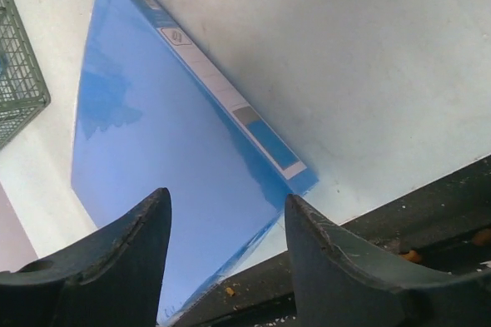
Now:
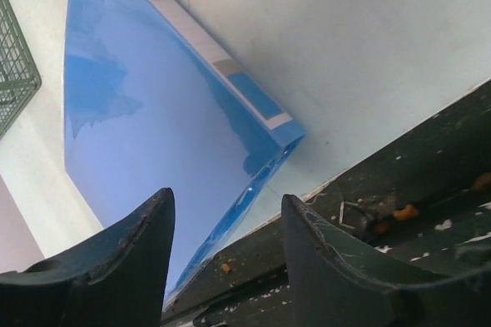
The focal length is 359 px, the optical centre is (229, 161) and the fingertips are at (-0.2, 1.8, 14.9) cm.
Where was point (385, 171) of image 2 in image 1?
[391, 218]
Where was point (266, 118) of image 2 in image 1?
[283, 168]
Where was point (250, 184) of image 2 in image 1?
[263, 227]
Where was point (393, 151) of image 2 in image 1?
[399, 200]
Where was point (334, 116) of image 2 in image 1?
[347, 168]
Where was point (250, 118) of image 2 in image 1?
[268, 167]
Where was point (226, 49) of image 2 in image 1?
[243, 94]
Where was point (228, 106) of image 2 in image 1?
[246, 153]
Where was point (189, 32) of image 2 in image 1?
[209, 79]
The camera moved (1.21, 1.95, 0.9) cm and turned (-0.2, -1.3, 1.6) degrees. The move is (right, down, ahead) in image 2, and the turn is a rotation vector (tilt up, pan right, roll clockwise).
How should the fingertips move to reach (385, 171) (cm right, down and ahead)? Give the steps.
In image 1: (391, 218)
Lens distortion: small
Corrected for the turn = (391, 218) rotated by (0.2, 1.3, -1.6) degrees = (402, 213)
Disparity in y = 213 − 171 = 42 px
Pixels from centre = 213 − 161 = 52 px
Depth = (focal length × move down − pixels from centre × move ahead) / disparity = (359 × 1.95 − 52 × 0.9) / 42 = (700.05 − 46.8) / 42 = 653.25 / 42 = 15.6 cm
Right of the camera = (x − centre x) × depth / focal length = (385 − 229) × 15.6 / 359 = 6.8 cm
Down from the camera = (y − centre y) × depth / focal length = (171 − 161) × 15.6 / 359 = 0.4 cm
From the fingertips = (right, down, depth) − fingertips = (6.8, 0.4, 15.6) − (-0.2, 1.8, 14.9) = (7.0, -1.4, 0.7) cm
If I closed now, would that point be between the fingertips? no
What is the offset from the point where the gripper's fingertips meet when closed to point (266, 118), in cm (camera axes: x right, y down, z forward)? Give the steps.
In image 1: (283, 168)
Lens distortion: small
Corrected for the turn = (283, 168) rotated by (0.2, 1.3, -1.6) degrees = (292, 165)
Disparity in y = 165 − 118 = 47 px
Pixels from centre = 165 − 161 = 4 px
Depth = (focal length × move down − pixels from centre × move ahead) / disparity = (359 × 1.95 − 4 × 0.9) / 47 = (700.05 − 3.6) / 47 = 696.45 / 47 = 14.8 cm
Right of the camera = (x − centre x) × depth / focal length = (266 − 229) × 14.8 / 359 = 1.5 cm
Down from the camera = (y − centre y) × depth / focal length = (118 − 161) × 14.8 / 359 = -1.8 cm
From the fingertips = (right, down, depth) − fingertips = (1.5, -1.8, 14.8) − (-0.2, 1.8, 14.9) = (1.7, -3.6, -0.1) cm
If I closed now, would that point be between the fingertips? no
